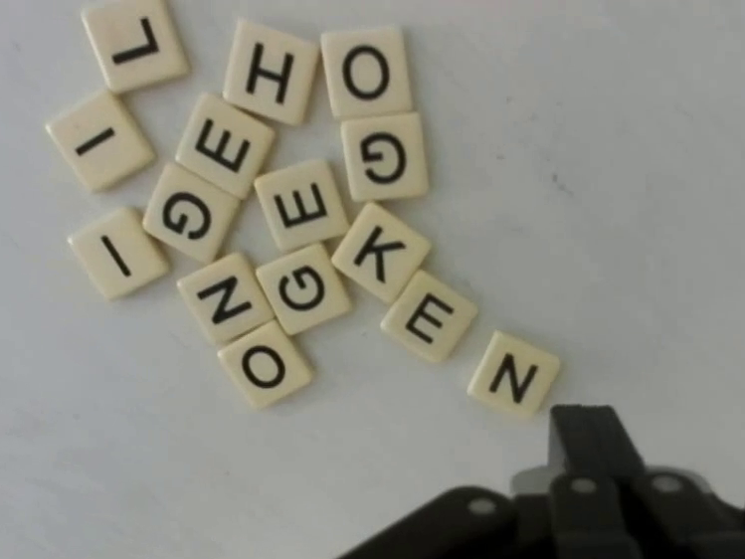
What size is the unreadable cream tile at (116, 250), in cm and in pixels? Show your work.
Real span ≈ 1.8 cm
Opposite edges: (98, 221), (139, 287)
Apparent span = √((139 − 98)² + (287 − 221)²) = 78 px
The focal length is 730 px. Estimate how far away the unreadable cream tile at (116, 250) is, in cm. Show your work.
Depth = focal length × real span ÷ apparent span = 730 × 1.8 ÷ 78 = 16.8 cm
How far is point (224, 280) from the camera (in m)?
0.185
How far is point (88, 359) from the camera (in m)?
0.197
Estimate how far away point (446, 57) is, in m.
0.171
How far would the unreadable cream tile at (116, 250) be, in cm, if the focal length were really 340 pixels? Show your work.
Depth = focal length × real span ÷ apparent span = 340 × 1.8 ÷ 78 = 7.8 cm
